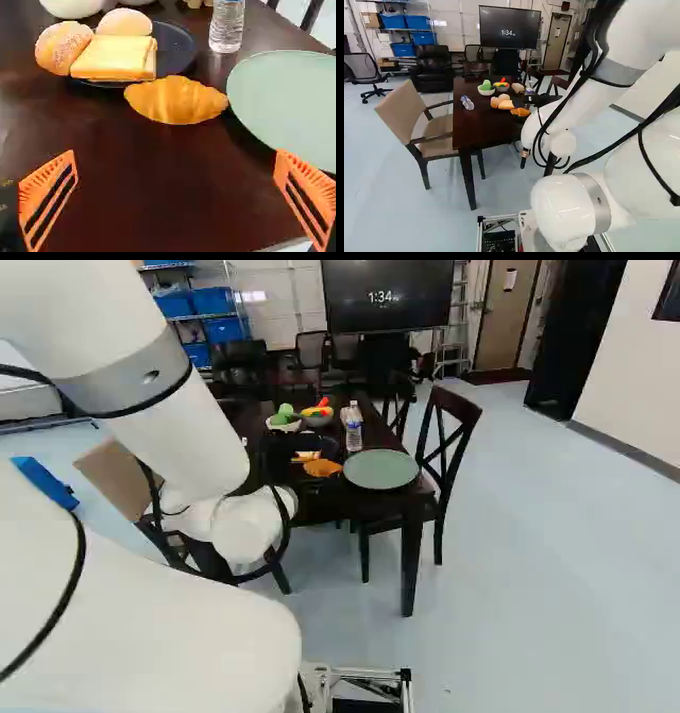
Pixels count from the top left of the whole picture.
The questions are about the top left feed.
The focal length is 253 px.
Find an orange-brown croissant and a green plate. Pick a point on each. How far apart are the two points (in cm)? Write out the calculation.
Orange-brown croissant: pixel (176, 101), depth: about 32.0 cm
Green plate: pixel (331, 112), depth: about 34.1 cm
Gap in the image plane: about 21.0 cm
Depth gap = 34.1 - 32.0 = 2.1 cm
Straight-line distance = sqrt(gap in the image plane^2 + depth gap^2) = sqrt(21.0^2 + 2.1^2) = 21.1 cm
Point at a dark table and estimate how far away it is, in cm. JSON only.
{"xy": [112, 180], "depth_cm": 27.2}
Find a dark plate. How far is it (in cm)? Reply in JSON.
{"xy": [181, 48], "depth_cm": 48.2}
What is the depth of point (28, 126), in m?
0.331
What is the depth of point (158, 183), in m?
0.269
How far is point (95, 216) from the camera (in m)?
0.242
